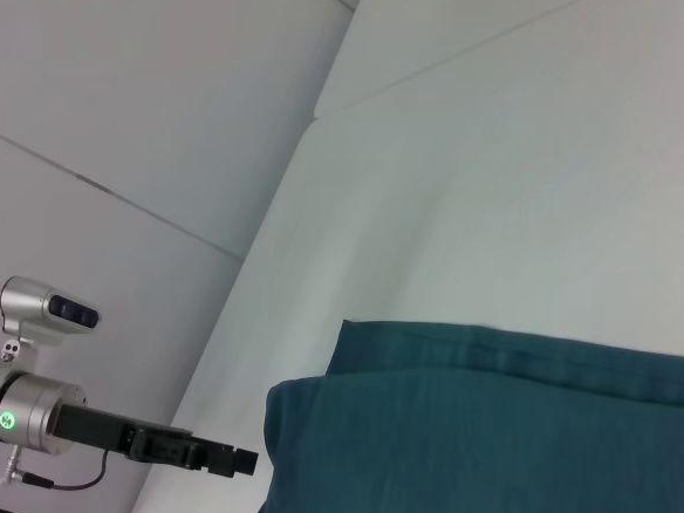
whats closer to the camera point <288, 111> or point <287, 329>
Use a full sentence. -> Depth-wise, of point <288, 111> and point <287, 329>, the nearer is point <287, 329>.
Work out how far point <640, 492> is from the camera's viewpoint. Use inches. Use a full sentence. -> The distance from the camera to point <640, 492> is 12.2 inches.
Need the farther of point <581, 443> and point <142, 383> from the camera. Use a full sentence. -> Between point <581, 443> and point <142, 383>, the one lying at greater depth is point <142, 383>.
Estimate the distance from the camera to point <307, 328>. Use inches. Use a full sentence. -> Seen from the camera, point <307, 328> lies at a depth of 28.1 inches.
Camera distance of point <658, 481>, in inches? Use a full sentence. -> The depth of point <658, 481> is 12.0 inches.
Between point <142, 383> and point <287, 329>, what's the distance, in inches? Use a full sentence. -> Measured in 3D, the distance from point <142, 383> to point <287, 329> is 16.7 inches.
Determine the distance from point <307, 328> to point <288, 111>. Use inches. Use a full sentence. -> The straight-line distance between point <307, 328> and point <288, 111> is 20.3 inches.
